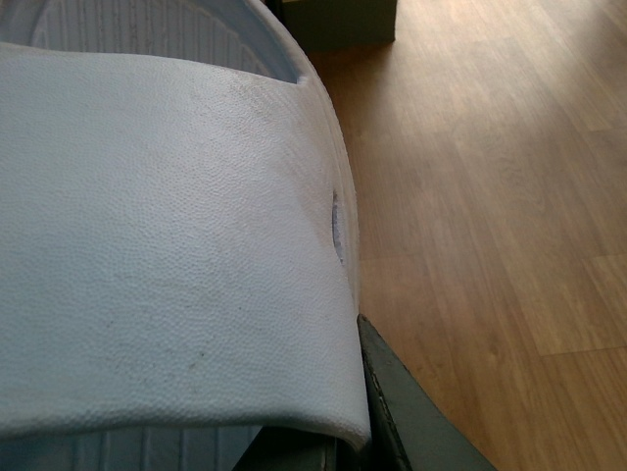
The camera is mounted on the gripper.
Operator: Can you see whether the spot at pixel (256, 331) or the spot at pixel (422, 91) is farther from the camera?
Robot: the spot at pixel (422, 91)
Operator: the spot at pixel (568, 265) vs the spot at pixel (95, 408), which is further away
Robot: the spot at pixel (568, 265)
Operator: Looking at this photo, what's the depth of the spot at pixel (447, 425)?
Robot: 2.5 inches
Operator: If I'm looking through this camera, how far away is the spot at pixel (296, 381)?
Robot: 2.4 inches
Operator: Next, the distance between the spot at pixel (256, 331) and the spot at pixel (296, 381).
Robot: 0.4 inches
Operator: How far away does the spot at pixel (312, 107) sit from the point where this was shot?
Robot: 3.7 inches
